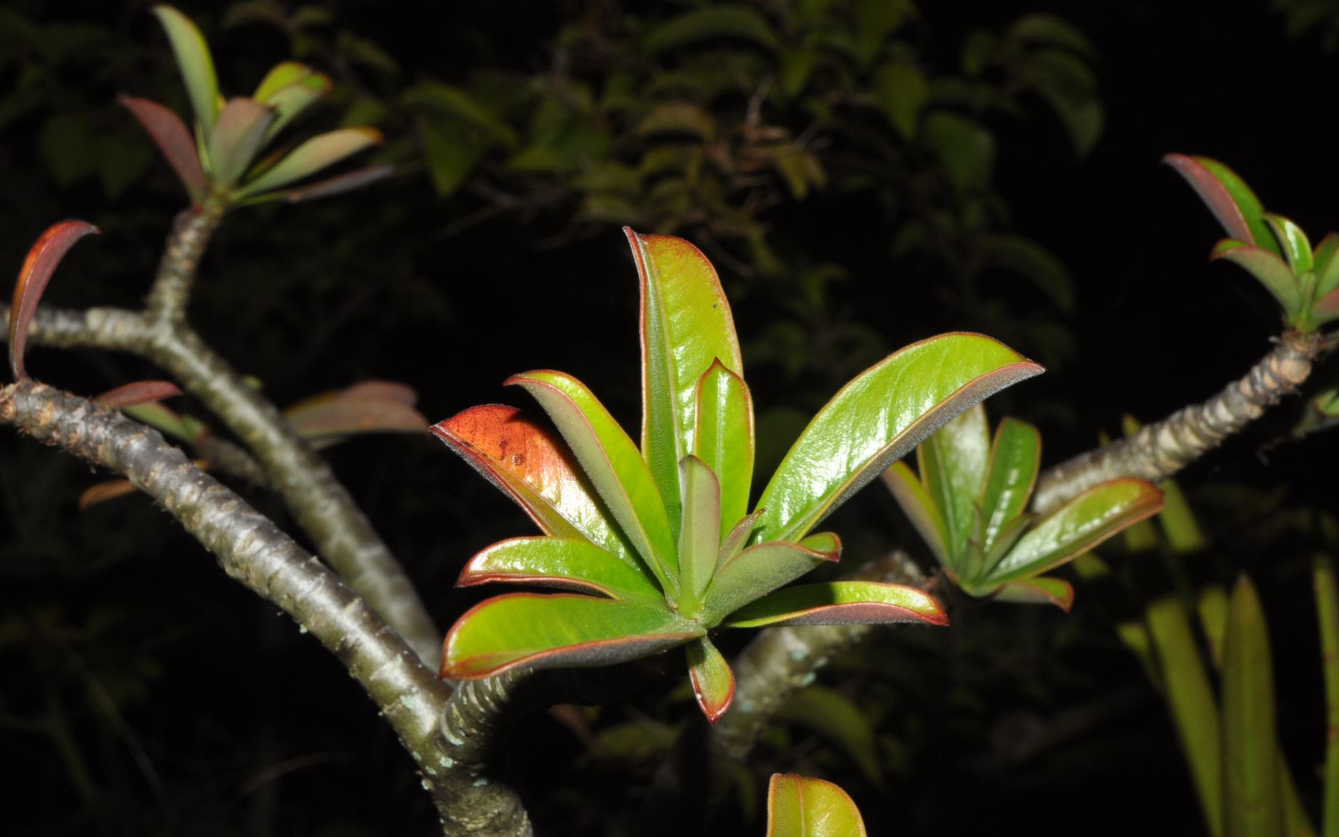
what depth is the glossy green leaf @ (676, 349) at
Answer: 38.7 cm
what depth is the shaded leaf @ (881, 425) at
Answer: 35.9 cm
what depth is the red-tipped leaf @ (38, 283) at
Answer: 43.0 cm
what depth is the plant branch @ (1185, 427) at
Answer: 49.5 cm
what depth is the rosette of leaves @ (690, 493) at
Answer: 33.5 cm
